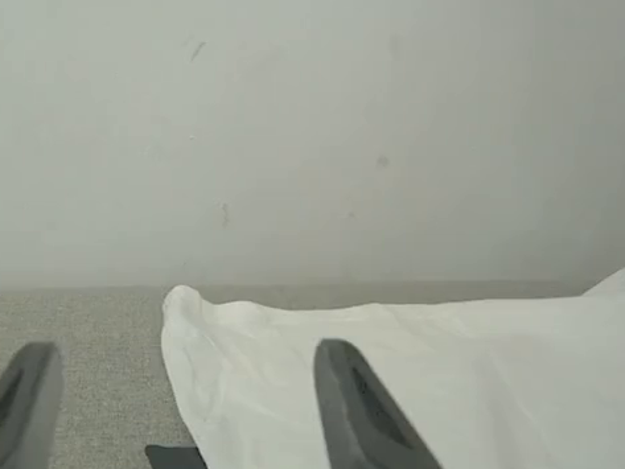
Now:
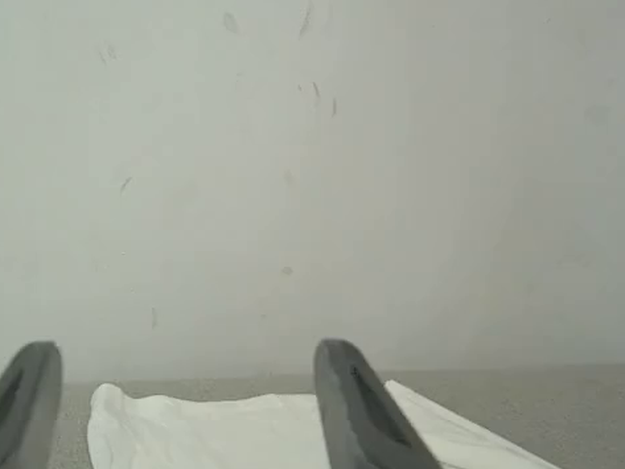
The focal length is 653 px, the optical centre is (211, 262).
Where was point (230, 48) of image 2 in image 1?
out of view
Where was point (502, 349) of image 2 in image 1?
[619, 260]
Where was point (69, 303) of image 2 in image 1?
[128, 196]
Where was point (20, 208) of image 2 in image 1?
[72, 82]
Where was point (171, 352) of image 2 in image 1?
[241, 254]
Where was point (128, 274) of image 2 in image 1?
[196, 163]
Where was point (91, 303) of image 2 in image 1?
[154, 196]
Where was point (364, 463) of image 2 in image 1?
on the gripper
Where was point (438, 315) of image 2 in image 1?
[549, 218]
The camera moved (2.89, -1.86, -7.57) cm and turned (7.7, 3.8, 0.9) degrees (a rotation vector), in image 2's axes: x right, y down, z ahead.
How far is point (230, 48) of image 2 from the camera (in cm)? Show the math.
Same point in image 1: out of view, so can't triangulate
Depth ≈ 53.2 cm
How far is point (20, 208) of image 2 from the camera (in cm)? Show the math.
Same point in image 1: (72, 82)
Lens distortion: small
Without the rotation = (72, 82) rotated by (-7.7, -3.8, -0.9) degrees = (28, 174)
Disparity in y = 174 − 208 = -34 px
Pixels from centre = 174 − 262 = -88 px
Depth = (focal length × move down − pixels from centre × move ahead) ÷ disparity = (653 × (-1.86) − (-88) × (-7.57)) ÷ (-34) = (-1214.58 − 666.16) ÷ (-34) = -1880.74 ÷ (-34) = 55.3 cm
